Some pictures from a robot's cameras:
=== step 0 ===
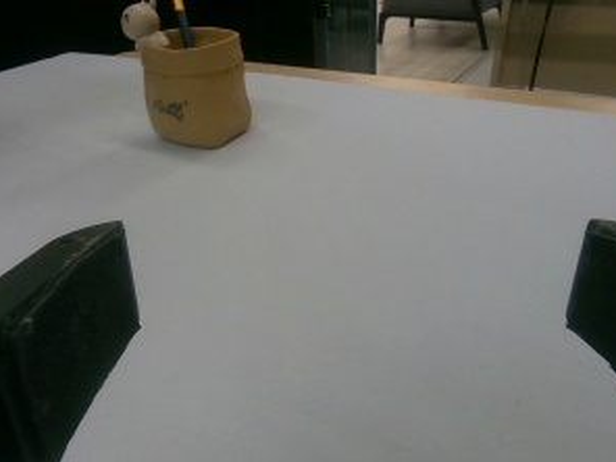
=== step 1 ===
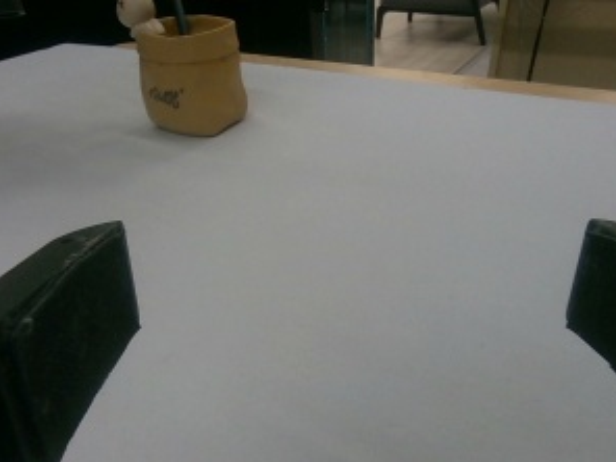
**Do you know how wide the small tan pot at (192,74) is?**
7.6 cm.

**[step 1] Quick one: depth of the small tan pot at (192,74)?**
33.6 cm.

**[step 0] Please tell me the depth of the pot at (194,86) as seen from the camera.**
33.6 cm.

